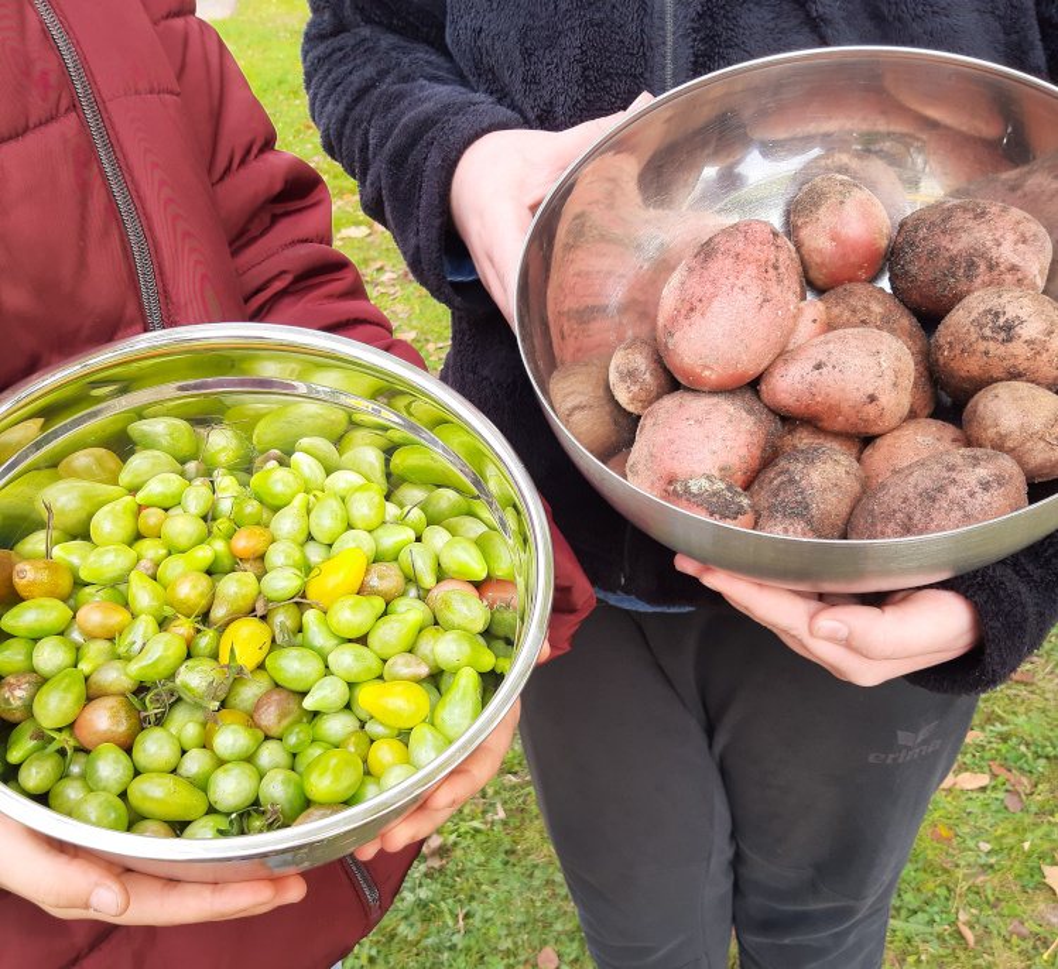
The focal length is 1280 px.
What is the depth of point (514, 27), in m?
0.739
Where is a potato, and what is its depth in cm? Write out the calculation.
Position in the image: (941, 495)
Edge pixels: (849, 519), (1021, 473)
Size in pixels = √((1021 − 849)² + (519 − 473)²) = 178 px
Real size ≈ 8.5 cm
Depth = focal length × real size / size in pixels = 1280 × 8.5 / 178 = 61.1 cm
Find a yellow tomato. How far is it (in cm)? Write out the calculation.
Position in the image: (336, 578)
Edge pixels: (311, 599), (365, 554)
Size in pixels = √((365 − 311)² + (599 − 554)²) = 70 px
Real size ≈ 3.6 cm
Depth = focal length × real size / size in pixels = 1280 × 3.6 / 70 = 65.8 cm
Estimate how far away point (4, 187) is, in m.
0.652
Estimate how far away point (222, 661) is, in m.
0.628
